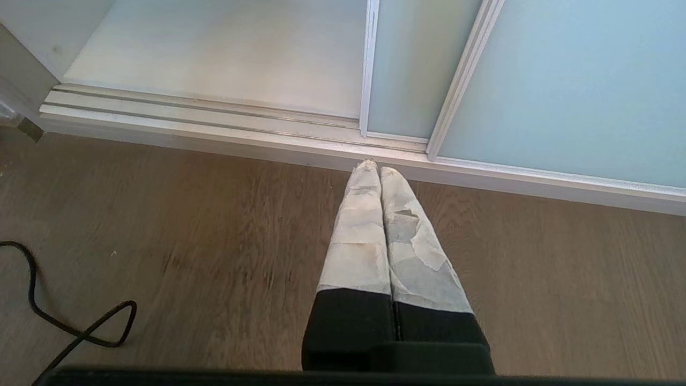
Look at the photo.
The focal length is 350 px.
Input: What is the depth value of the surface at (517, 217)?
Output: 79.3 cm
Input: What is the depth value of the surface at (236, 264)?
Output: 73.0 cm
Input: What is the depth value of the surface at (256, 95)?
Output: 82.8 cm
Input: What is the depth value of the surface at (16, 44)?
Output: 73.8 cm
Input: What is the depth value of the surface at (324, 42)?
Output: 90.5 cm
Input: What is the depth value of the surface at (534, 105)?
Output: 57.1 cm
